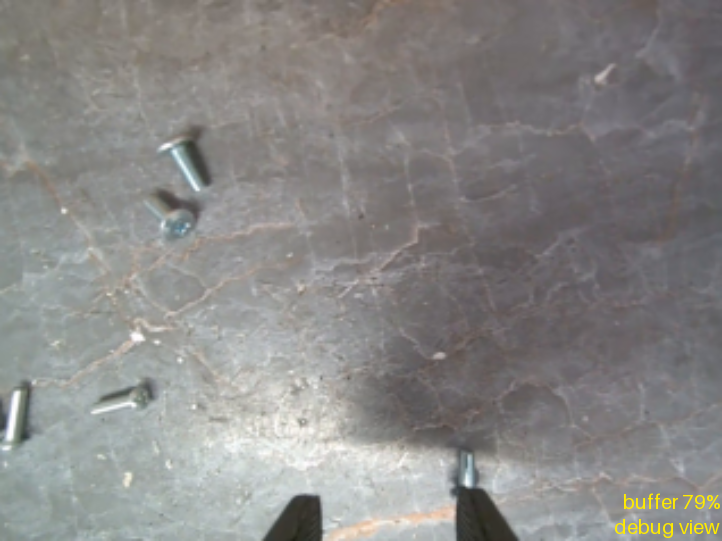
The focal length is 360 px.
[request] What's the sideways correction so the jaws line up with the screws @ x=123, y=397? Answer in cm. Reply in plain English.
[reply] From here, 9.9 cm left.
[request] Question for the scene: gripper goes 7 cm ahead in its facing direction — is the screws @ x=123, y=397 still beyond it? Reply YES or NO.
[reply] NO
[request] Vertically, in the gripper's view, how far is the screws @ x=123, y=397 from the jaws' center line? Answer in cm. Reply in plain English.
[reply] 0.2 cm up.
